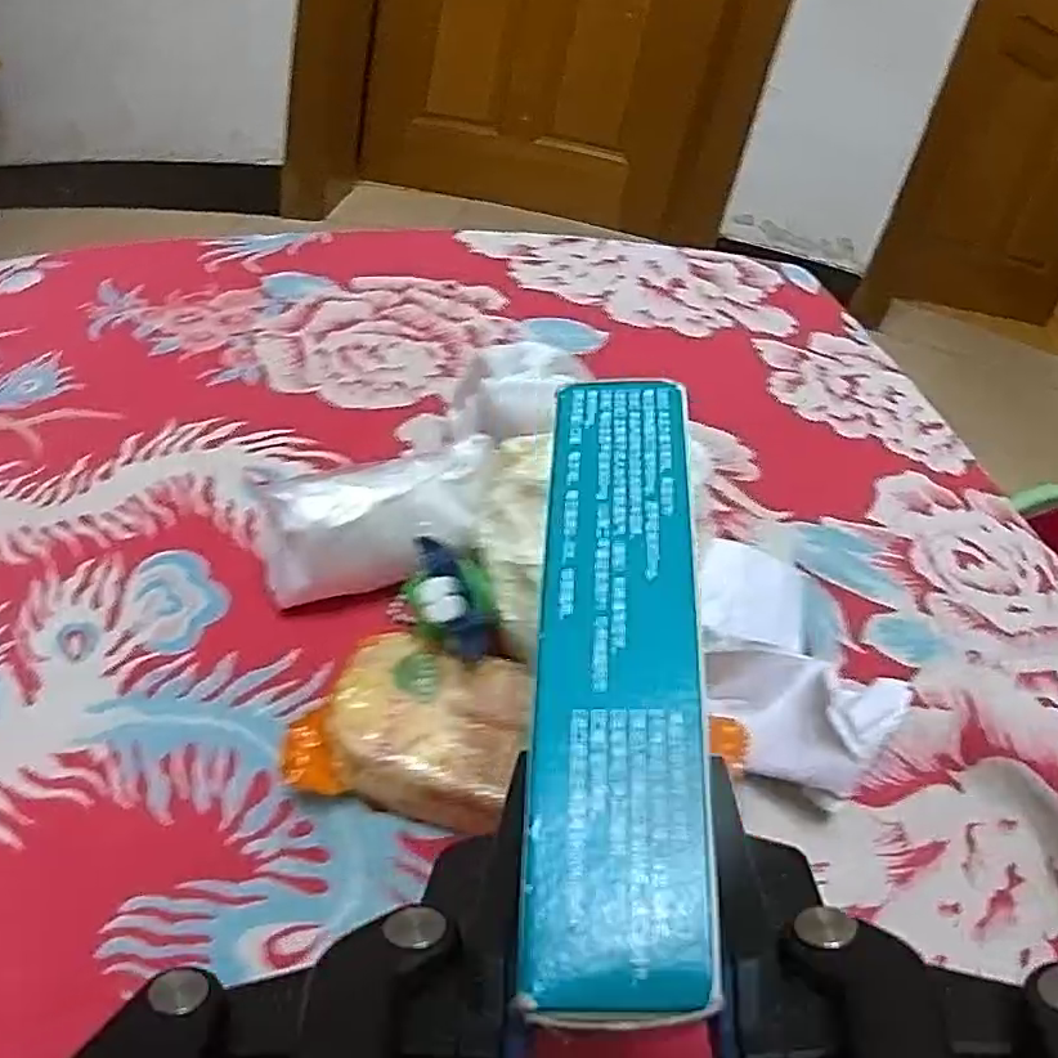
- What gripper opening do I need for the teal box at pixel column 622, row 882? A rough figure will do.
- 20 mm.
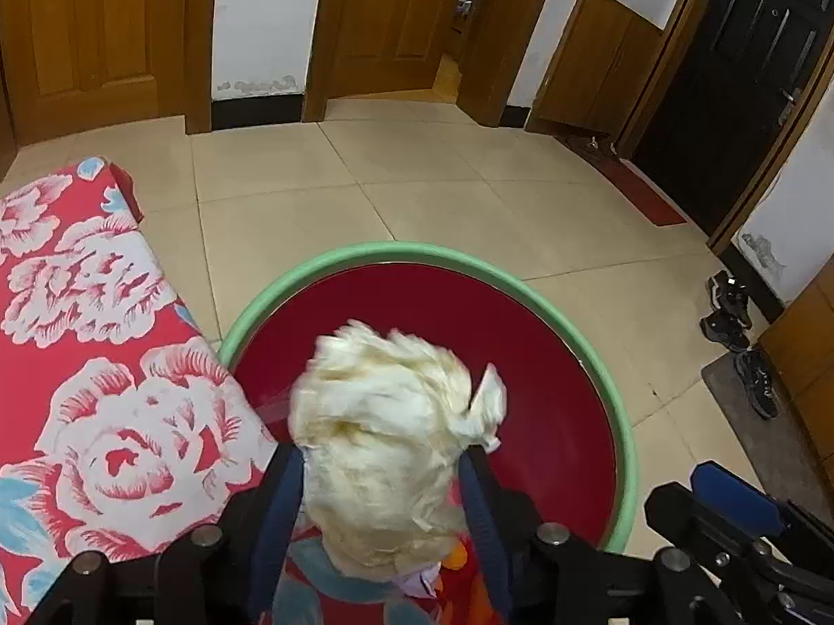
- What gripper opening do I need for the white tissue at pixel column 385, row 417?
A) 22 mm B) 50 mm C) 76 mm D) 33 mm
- B)
